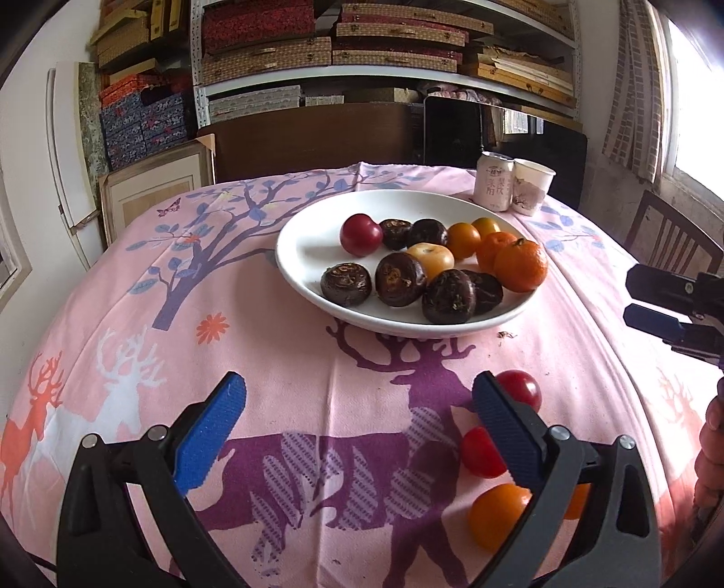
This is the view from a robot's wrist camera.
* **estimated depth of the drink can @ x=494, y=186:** 14.5 inches
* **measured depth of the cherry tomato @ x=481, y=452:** 4.5 inches
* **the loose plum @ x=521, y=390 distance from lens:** 5.0 inches
